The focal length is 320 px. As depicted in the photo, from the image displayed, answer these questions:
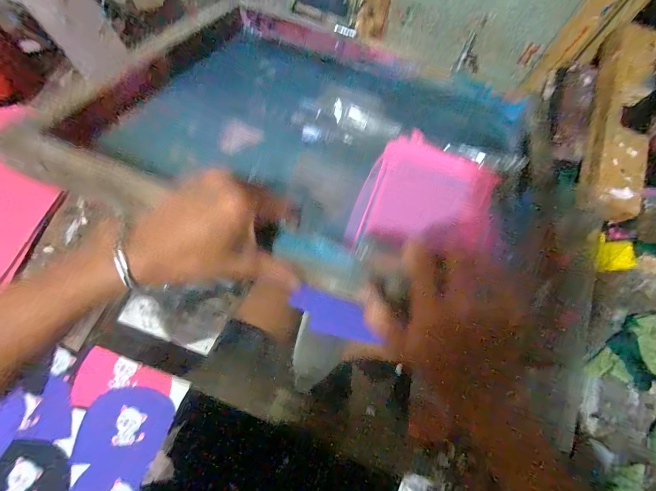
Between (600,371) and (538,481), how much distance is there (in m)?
0.170

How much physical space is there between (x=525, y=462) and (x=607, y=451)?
0.099 m

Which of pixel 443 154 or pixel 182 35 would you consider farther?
pixel 182 35

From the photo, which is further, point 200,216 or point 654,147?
point 654,147

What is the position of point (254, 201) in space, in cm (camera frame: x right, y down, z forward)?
(-5.5, -3.3, 24.8)

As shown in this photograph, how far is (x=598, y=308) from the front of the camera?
45.7cm

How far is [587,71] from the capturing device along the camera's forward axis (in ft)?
1.791

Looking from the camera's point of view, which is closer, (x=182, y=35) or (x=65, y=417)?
(x=182, y=35)

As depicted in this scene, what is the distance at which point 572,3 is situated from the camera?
1.656ft

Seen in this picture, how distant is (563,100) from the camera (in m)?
0.557

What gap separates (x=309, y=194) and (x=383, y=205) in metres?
0.088

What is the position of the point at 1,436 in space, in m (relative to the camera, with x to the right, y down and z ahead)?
(-0.943, 0.556, 0.964)

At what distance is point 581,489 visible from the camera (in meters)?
0.384

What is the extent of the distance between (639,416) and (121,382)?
125.0 cm

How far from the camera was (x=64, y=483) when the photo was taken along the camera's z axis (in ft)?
3.156

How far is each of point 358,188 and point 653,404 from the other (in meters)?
0.492

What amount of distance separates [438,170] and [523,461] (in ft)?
1.317

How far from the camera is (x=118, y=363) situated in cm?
103.8

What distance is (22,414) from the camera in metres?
0.988

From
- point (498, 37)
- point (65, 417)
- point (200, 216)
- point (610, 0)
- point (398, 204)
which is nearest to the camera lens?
point (200, 216)

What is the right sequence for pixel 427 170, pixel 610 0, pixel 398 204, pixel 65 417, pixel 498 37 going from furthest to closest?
pixel 65 417 → pixel 498 37 → pixel 610 0 → pixel 427 170 → pixel 398 204

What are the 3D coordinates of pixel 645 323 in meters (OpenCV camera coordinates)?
(0.450, 0.111, 0.443)

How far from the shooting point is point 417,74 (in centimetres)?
54.8
